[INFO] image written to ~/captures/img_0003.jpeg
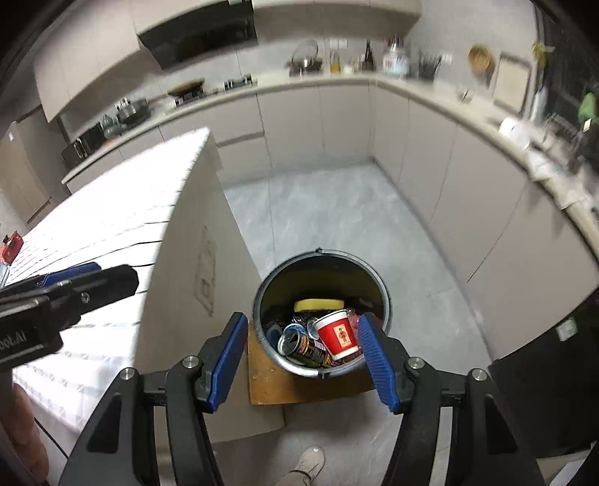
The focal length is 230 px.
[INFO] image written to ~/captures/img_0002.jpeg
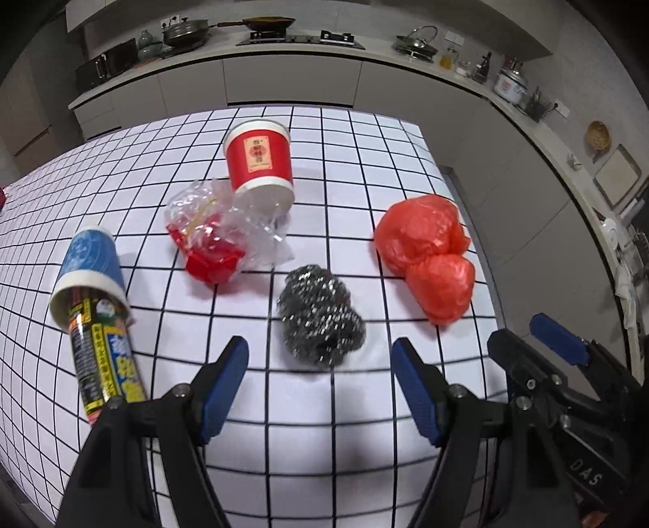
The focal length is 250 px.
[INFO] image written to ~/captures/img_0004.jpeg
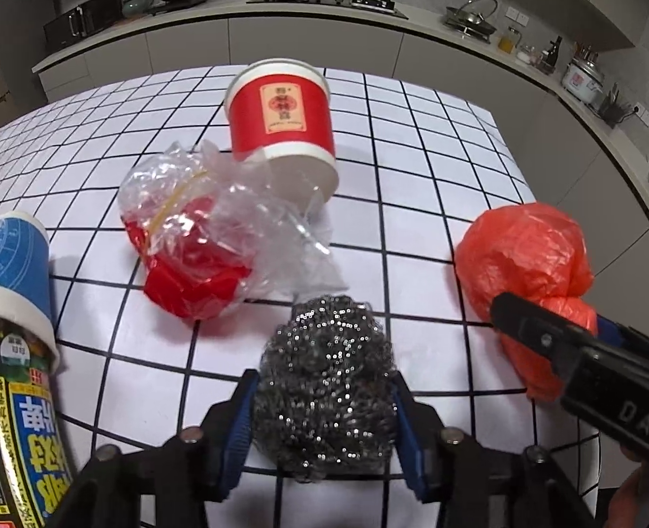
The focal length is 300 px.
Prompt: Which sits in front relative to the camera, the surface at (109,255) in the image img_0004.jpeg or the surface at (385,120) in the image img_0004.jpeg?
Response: surface at (109,255) in the image img_0004.jpeg

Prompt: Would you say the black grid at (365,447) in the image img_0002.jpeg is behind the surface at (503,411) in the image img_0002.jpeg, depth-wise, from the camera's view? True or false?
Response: true

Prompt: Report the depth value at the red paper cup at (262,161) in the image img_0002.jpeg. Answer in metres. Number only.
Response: 0.18

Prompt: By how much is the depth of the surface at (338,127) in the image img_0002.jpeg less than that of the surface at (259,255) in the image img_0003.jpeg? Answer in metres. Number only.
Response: 1.03

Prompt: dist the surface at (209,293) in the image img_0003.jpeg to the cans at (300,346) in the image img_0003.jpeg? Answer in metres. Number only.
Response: 0.22

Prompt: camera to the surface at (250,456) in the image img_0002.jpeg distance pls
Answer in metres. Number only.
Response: 0.13

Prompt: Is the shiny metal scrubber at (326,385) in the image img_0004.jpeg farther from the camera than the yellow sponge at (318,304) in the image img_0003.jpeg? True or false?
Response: false

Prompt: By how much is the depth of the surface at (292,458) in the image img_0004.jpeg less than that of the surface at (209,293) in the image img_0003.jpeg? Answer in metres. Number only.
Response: 0.37

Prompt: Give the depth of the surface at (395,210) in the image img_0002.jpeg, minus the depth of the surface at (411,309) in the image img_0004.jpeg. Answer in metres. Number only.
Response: 0.05

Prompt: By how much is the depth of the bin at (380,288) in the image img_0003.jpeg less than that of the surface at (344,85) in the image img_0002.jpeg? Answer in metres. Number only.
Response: 0.71

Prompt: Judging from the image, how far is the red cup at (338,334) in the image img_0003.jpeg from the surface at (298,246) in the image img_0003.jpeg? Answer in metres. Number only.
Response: 0.99

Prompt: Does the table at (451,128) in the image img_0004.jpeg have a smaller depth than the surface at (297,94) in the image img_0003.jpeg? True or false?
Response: true

